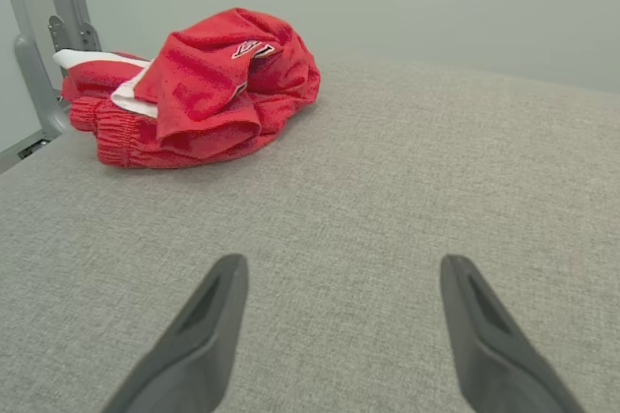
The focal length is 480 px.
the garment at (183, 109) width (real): 0.078 m
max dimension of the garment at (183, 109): 0.162 m
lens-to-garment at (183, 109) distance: 0.263 m
